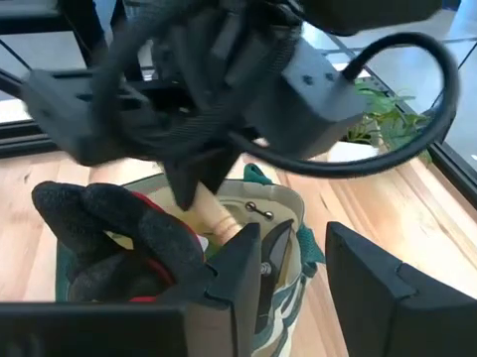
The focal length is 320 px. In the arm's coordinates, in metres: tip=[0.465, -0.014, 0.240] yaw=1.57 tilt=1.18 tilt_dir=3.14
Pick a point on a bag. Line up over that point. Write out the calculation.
Bag: at (274, 198)
Where the gripper would land: below the picture
Gap right in the picture ≈ -0.001 m
Gap up in the picture ≈ 0.129 m
Picture right, in the arm's axes = (cos(yaw), sin(yaw)) = (cos(1.57), sin(1.57)) = (0.001, 1.000)
Picture up, in the arm's axes = (-sin(yaw), cos(yaw)) = (-1.000, 0.001)
Move = gap right × picture right + gap up × picture up = -0.001 × (0.001, 1.000) + 0.129 × (-1.000, 0.001) = (-0.129, -0.001) m
Target = tip + move = (0.465, -0.014) + (-0.129, -0.001) = (0.336, -0.015) m
Distance to move = √((-0.129)² + (-0.001)²) = 0.129 m
Lined up before moving (within 0.02 m)? 0.129 ≥ 0.02, so no
